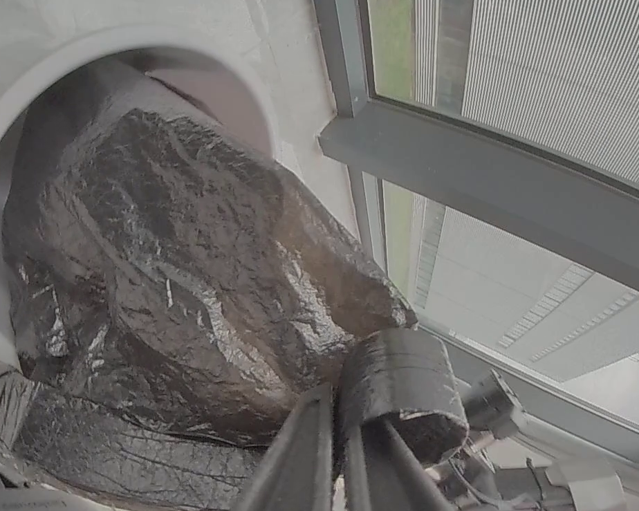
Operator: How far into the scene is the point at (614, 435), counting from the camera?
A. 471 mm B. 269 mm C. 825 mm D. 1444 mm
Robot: D
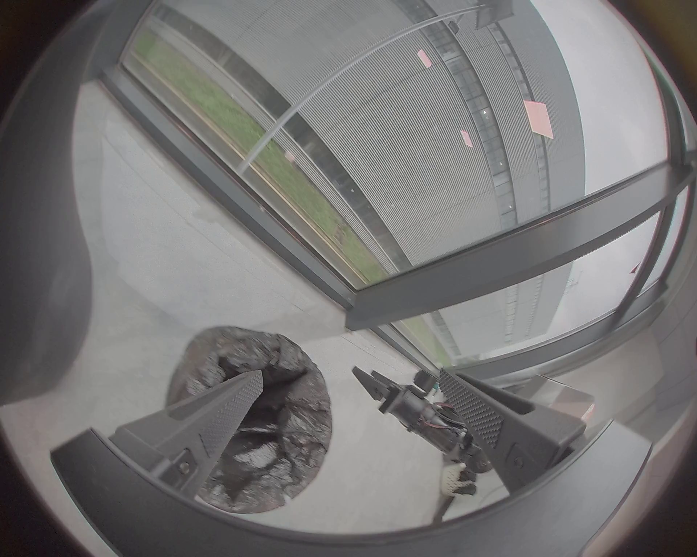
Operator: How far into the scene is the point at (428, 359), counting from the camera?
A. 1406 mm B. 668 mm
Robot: A
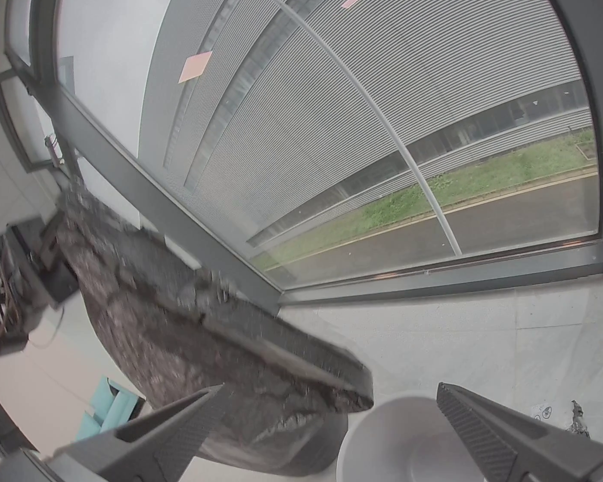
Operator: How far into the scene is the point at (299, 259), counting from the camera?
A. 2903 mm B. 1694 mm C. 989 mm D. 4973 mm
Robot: C
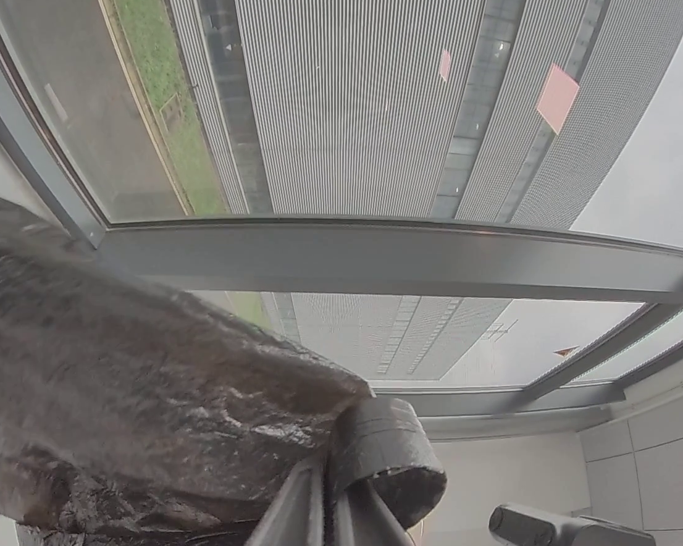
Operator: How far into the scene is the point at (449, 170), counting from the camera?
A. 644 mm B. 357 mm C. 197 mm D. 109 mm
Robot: A
